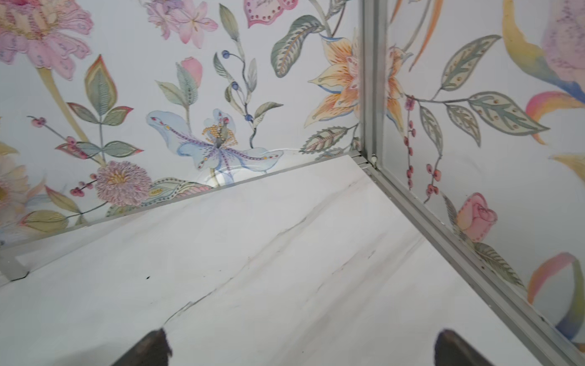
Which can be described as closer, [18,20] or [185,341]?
[185,341]

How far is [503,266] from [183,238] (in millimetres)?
416

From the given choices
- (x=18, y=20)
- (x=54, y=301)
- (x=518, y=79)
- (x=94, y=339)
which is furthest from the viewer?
(x=18, y=20)

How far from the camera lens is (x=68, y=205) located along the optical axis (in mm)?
499

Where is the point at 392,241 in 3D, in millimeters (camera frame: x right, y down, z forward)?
(123, 68, 340)

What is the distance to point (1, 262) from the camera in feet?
1.217

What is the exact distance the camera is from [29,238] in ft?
1.653

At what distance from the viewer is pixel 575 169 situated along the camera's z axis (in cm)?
22.9

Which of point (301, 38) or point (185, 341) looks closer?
point (185, 341)

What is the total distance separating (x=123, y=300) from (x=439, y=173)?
440 mm

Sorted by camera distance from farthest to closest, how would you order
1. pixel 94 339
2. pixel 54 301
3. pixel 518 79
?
pixel 54 301 > pixel 94 339 > pixel 518 79

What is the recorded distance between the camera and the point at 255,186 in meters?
0.488

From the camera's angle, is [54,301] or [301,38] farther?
[301,38]

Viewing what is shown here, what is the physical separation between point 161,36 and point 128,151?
190mm

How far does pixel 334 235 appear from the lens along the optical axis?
0.365m

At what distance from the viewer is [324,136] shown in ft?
1.830

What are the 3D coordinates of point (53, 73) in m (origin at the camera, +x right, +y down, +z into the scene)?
(-0.351, -0.151, 0.418)

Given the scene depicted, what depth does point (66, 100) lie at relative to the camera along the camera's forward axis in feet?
1.435

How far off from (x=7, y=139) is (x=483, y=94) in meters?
0.664

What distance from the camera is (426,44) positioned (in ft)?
1.210

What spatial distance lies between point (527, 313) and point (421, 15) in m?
0.353

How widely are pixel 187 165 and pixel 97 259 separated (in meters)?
0.201

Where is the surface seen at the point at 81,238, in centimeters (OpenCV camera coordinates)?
(-33.1, 8.2, 44.5)
